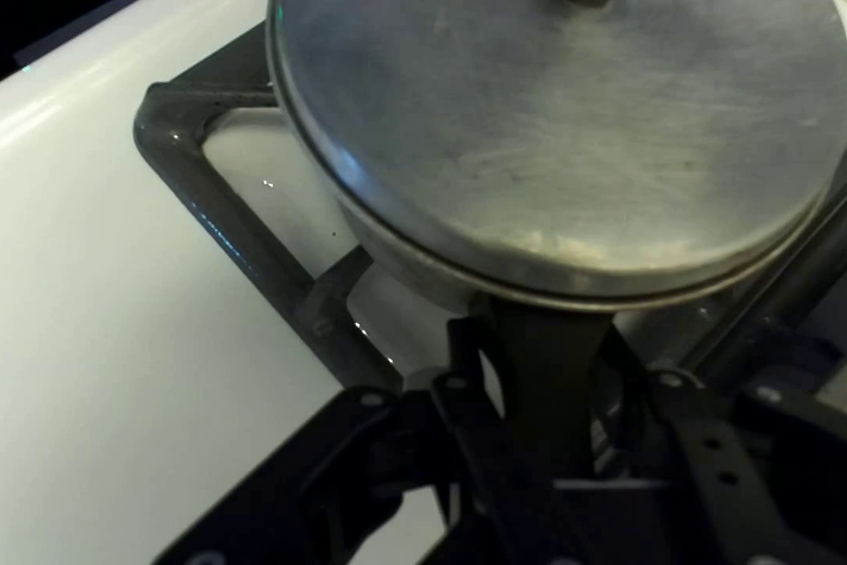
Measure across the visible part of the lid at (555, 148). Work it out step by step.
Real span ≈ 13.4 cm
Endpoints: (310, 148), (843, 148)
Span in the image = 843 − 310 = 533 px
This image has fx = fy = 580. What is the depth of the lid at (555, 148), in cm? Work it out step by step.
Distance = focal length × real span ÷ span in the image = 580 × 13.4 ÷ 533 = 14.6 cm
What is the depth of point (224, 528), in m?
0.085
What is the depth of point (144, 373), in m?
0.214
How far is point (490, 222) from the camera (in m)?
0.131
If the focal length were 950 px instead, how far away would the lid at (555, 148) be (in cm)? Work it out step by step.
Distance = focal length × real span ÷ span in the image = 950 × 13.4 ÷ 533 = 23.9 cm
